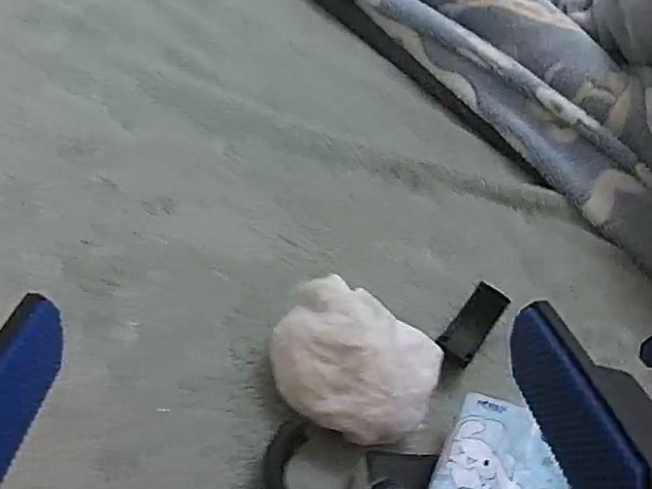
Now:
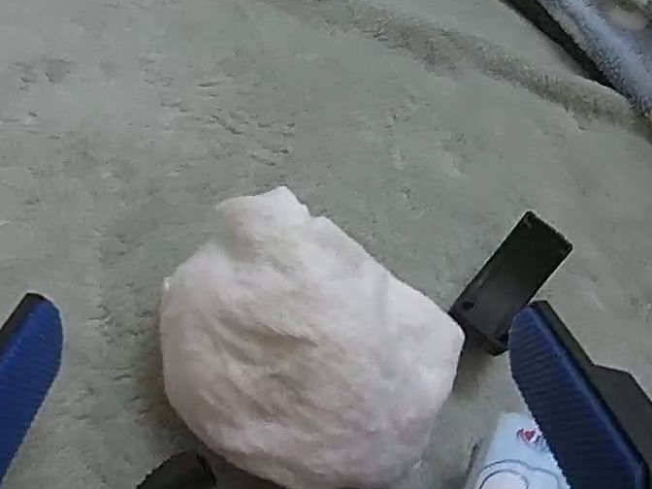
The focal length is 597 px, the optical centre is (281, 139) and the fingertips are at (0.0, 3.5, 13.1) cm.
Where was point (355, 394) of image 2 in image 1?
[385, 375]
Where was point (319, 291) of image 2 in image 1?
[364, 323]
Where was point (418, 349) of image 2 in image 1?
[417, 357]
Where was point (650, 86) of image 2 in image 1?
[580, 185]
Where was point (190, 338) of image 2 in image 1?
[296, 353]
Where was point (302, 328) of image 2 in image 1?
[357, 342]
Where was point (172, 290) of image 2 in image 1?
[280, 332]
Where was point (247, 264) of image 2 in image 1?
[324, 313]
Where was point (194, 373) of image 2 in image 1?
[298, 370]
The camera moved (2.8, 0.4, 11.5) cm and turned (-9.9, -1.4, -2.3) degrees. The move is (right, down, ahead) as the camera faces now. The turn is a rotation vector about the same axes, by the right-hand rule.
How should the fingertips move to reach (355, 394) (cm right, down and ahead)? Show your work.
Same point in image 1: (385, 375)
Lens distortion: too large to triangulate
Depth by eye ≈ 11.4 cm
Right of the camera ≈ 1.5 cm
Down from the camera ≈ 5.2 cm
From the fingertips = (right, down, depth) − fingertips = (1.5, 5.2, 11.4) − (0.0, 3.5, 13.1) = (1.5, 1.7, -1.7) cm
If I closed now, would that point be between the fingertips? maybe
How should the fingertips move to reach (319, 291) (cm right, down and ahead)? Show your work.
Same point in image 1: (364, 323)
Lens distortion: too large to triangulate
Depth by eye ≈ 11.9 cm
Right of the camera = (x − centre x) × depth ÷ focal length = (319 − 281) × 11.9 ÷ 597 = 0.8 cm
Down from the camera = (y − centre y) × depth ÷ focal length = (291 − 139) × 11.9 ÷ 597 = 3.0 cm
From the fingertips = (right, down, depth) − fingertips = (0.8, 3.0, 11.9) − (0.0, 3.5, 13.1) = (0.8, -0.5, -1.2) cm
If I closed now, would that point be between the fingertips? yes
